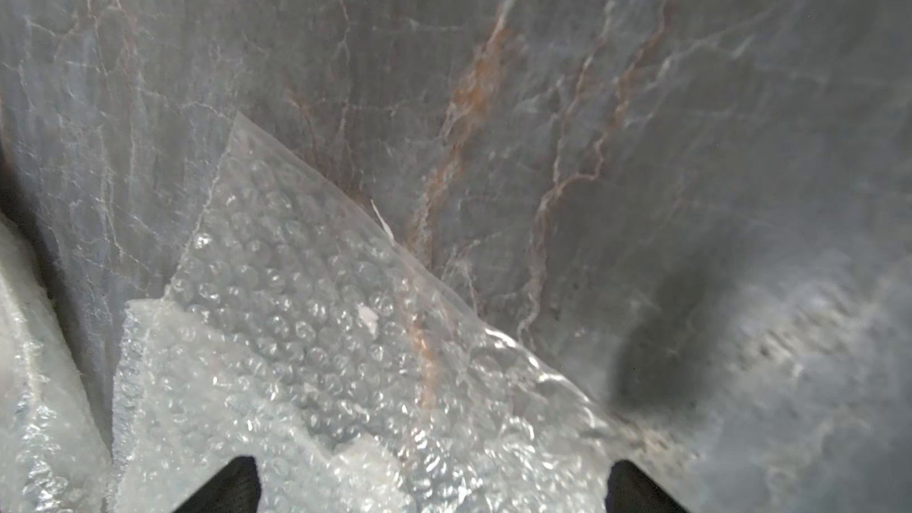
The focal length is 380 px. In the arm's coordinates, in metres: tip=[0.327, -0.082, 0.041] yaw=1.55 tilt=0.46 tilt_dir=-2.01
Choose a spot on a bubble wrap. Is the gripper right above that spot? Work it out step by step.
Bubble wrap: pixel (305, 355)
Spot straight below the gripper: (484, 402)
Error right in the picture ≈ -0.075 m
Error up in the picture ≈ -0.001 m
Picture right, in the arm's axes = (cos(yaw), sin(yaw)) = (cos(1.55), sin(1.55)) = (0.021, 1.000)
Picture up, in the arm's axes = (-sin(yaw), cos(yaw)) = (-1.000, 0.021)
Move = error right × picture right + error up × picture up = -0.075 × (0.021, 1.000) + (-0.001) × (-1.000, 0.021) = (-0.001, -0.075) m
Target = tip + move = (0.327, -0.082) + (-0.001, -0.075) = (0.326, -0.157) m
Distance to move = √((-0.001)² + (-0.075)²) = 0.075 m
Lined up (within 0.02 m)? 0.075 ≥ 0.02, so no
